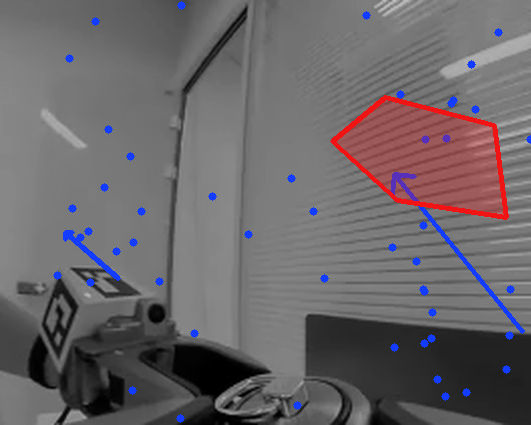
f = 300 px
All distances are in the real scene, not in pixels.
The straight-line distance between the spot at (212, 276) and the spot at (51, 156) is 3.9 ft.
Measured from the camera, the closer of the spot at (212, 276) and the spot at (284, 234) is the spot at (284, 234).
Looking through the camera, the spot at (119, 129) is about 5.9 ft away.
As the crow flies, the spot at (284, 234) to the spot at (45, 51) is 6.6 ft.
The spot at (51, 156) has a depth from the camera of 5.3 ft.
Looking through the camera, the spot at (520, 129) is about 1.2 ft away.
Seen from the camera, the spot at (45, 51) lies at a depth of 5.4 ft.
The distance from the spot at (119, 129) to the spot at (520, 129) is 6.4 ft.
